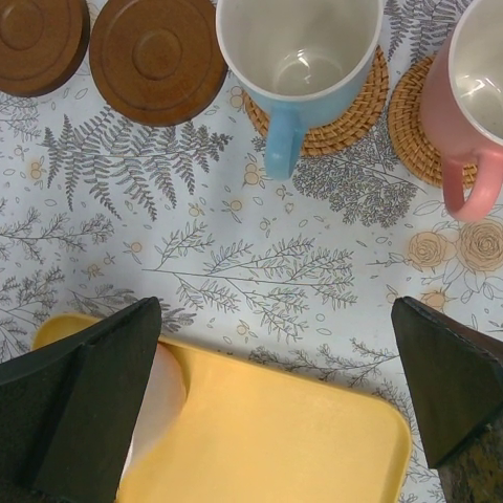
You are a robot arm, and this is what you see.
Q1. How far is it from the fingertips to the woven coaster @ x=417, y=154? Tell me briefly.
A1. The gap between the jaw tips and the woven coaster @ x=417, y=154 is about 19.6cm.

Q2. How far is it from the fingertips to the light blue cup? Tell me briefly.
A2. The gap between the jaw tips and the light blue cup is about 21.9cm.

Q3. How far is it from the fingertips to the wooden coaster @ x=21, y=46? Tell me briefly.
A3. The gap between the jaw tips and the wooden coaster @ x=21, y=46 is about 32.7cm.

